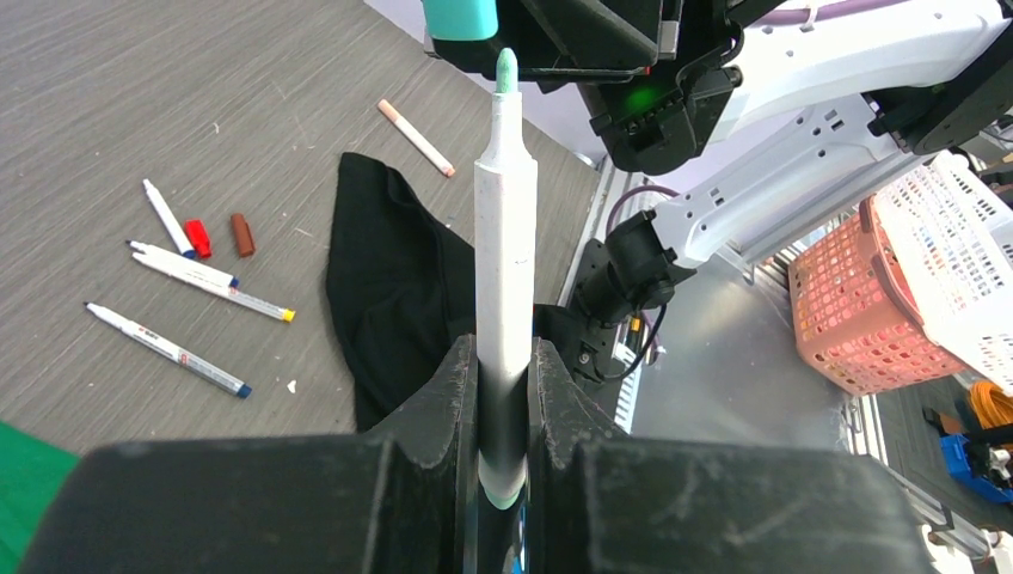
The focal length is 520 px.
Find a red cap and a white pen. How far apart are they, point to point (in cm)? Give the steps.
Red cap: at (195, 227), depth ~ 43.1 cm
White pen: at (132, 329), depth ~ 37.4 cm
Difference across the image ~ 8.2 cm
Depth difference = 43.1 - 37.4 = 5.7 cm
Straight-line distance = sqrt(difference across the image**2 + depth difference**2) = sqrt(8.2**2 + 5.7**2) = 10.0 cm
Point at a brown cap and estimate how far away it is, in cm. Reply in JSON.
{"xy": [240, 227], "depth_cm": 45.1}
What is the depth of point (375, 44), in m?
0.674
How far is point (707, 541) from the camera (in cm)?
3.0
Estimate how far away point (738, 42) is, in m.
0.245
